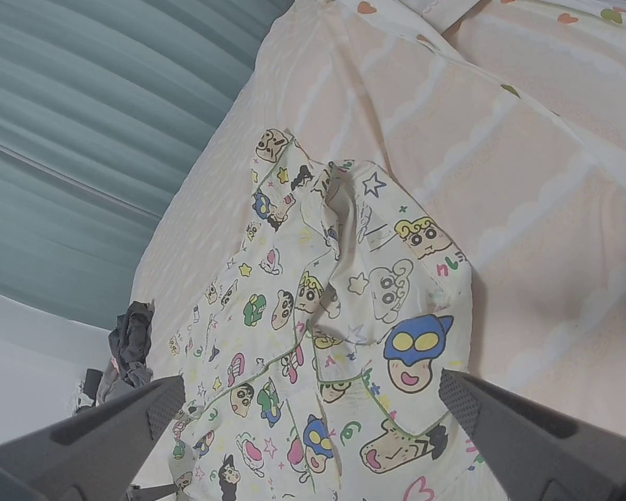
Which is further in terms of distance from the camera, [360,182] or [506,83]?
[360,182]

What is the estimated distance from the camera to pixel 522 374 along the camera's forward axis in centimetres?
13.6

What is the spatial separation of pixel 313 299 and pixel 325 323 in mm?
27

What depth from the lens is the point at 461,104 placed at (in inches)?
8.01

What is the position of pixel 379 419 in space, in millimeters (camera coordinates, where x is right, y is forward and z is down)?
(46, 166, 114)

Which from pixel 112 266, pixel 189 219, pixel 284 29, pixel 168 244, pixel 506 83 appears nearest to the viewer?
pixel 506 83

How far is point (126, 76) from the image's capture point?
1.125 meters

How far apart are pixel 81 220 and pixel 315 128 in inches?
80.57

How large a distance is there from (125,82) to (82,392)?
2.579 metres

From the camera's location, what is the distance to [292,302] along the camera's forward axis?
309 mm

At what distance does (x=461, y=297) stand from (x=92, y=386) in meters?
3.012

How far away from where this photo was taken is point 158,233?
137.6 centimetres

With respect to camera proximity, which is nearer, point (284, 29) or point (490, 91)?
point (490, 91)

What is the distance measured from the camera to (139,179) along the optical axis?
1546mm

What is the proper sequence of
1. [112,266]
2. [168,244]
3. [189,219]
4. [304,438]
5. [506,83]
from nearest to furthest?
[506,83]
[304,438]
[189,219]
[168,244]
[112,266]

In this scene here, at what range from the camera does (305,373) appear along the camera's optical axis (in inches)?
10.10

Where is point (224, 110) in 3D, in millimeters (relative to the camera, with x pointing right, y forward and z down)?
(-517, 1443, -818)

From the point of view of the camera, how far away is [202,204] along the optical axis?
32.60 inches

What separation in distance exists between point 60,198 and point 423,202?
2.161 metres

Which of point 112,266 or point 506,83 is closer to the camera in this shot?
point 506,83

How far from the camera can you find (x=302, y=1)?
1.627ft

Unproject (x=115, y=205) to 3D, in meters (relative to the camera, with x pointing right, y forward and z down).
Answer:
(-1.348, 1.588, -0.299)

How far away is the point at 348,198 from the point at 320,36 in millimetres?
245
